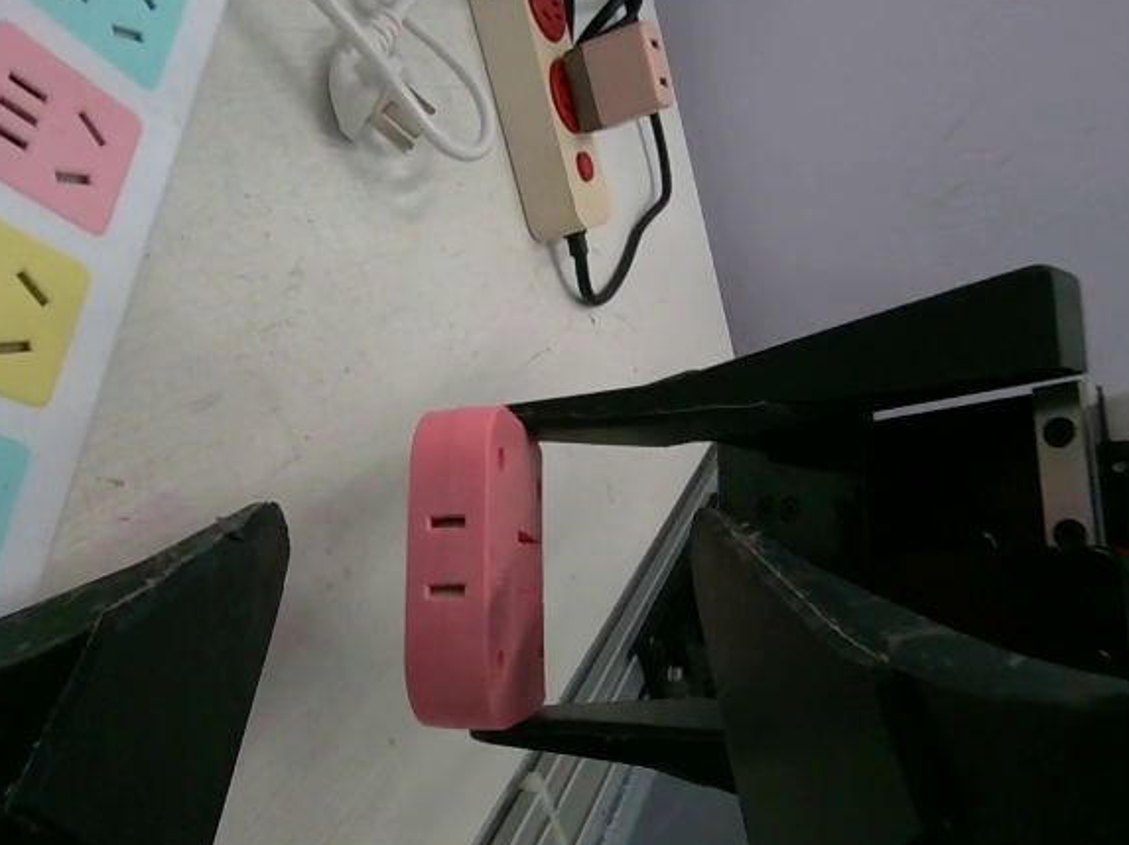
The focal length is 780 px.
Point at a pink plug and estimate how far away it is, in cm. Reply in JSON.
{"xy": [473, 568], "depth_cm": 14.3}
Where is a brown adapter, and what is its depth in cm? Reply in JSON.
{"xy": [617, 69], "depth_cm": 37.3}
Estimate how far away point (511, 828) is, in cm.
34.5
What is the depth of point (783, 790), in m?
0.098
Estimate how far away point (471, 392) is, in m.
0.348
